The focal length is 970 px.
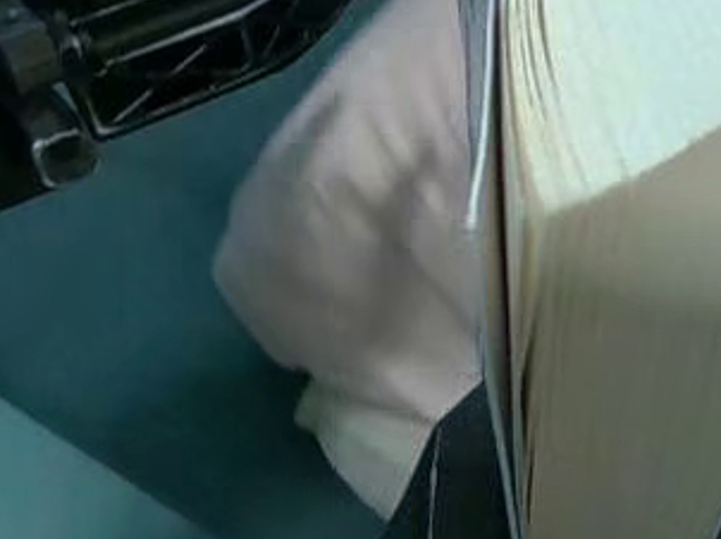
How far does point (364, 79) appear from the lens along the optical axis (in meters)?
0.378

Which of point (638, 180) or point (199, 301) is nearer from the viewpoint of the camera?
point (638, 180)

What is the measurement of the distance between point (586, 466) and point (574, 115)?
2.2 centimetres

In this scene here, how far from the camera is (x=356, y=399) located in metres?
0.453

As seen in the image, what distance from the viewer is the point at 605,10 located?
0.221 ft

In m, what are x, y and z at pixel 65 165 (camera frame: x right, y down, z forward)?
(-0.059, -0.021, 0.206)

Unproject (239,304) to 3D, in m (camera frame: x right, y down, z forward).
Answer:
(-0.054, 0.016, 0.448)

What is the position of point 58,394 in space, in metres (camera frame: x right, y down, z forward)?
(-0.133, 0.056, 0.451)

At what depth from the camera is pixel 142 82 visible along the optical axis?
0.206m

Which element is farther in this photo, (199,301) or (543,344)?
(199,301)

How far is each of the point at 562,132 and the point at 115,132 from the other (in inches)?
6.52

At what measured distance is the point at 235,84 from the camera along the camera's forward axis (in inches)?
8.72

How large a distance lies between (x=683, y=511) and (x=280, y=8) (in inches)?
6.96

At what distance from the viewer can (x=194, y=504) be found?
518 mm

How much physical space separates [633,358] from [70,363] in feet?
1.375

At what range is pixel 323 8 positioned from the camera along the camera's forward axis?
0.228 m

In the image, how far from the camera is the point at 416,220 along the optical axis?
1.151 feet

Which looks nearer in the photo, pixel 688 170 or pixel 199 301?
pixel 688 170

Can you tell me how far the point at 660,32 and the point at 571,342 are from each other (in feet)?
0.074

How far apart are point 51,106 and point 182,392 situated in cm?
30.2

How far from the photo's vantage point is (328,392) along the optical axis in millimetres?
468
